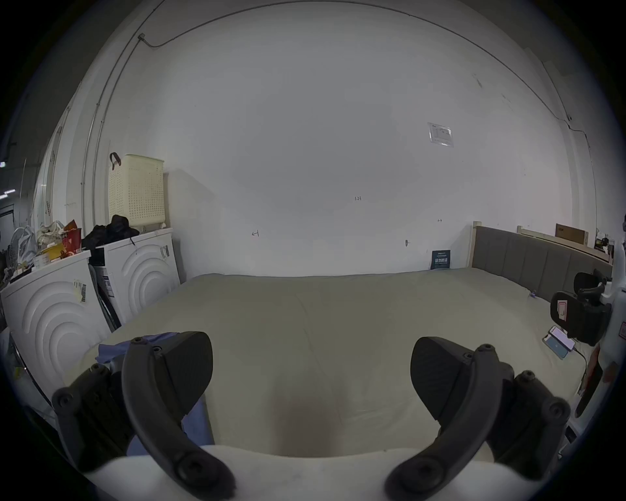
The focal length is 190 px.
From where this photo was taken, how far away is the spot at (x=279, y=133)? 98.5 cm.
Which has more distance from the camera: the spot at (x=300, y=90) or the spot at (x=458, y=305)? The spot at (x=300, y=90), I'd say.
Camera distance of the spot at (x=226, y=142)? Roughly 99.1 cm.
How far does the spot at (x=281, y=112) sit from the spot at (x=279, y=133)? That's roughly 15.8 cm.
